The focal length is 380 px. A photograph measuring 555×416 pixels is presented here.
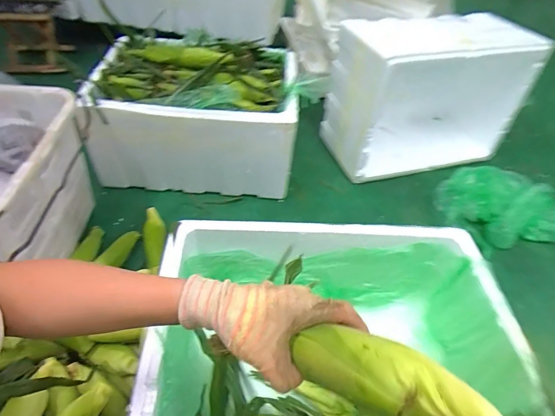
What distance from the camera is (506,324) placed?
2.107 ft

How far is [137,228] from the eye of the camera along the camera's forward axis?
1091mm

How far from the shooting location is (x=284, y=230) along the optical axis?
74.7cm

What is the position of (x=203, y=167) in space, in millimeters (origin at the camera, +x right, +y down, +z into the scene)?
(-218, -119, 1122)

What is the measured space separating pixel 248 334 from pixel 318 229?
44.9 centimetres

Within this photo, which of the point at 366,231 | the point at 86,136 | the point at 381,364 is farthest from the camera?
the point at 86,136

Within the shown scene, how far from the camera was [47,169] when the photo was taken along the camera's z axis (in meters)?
0.788

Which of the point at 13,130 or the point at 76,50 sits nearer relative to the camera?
the point at 13,130

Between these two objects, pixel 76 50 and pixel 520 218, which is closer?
pixel 520 218

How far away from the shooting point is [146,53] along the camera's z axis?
3.573 ft

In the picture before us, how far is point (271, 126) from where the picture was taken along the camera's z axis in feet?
3.342

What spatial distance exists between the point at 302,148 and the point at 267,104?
0.354 meters

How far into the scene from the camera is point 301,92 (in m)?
1.123

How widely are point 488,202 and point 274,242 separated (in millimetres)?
772

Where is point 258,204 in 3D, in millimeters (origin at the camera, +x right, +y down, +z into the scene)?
(-60, -10, 1206)

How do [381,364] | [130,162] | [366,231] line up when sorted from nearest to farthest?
[381,364] < [366,231] < [130,162]

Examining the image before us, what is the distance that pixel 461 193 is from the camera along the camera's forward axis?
3.912 feet

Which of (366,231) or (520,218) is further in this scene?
(520,218)

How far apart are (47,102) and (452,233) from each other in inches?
37.39

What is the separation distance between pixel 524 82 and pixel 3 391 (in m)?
1.568

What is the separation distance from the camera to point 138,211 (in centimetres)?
112.9

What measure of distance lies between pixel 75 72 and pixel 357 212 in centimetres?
125.2

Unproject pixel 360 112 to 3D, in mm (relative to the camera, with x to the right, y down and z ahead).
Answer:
(256, -297, 1180)
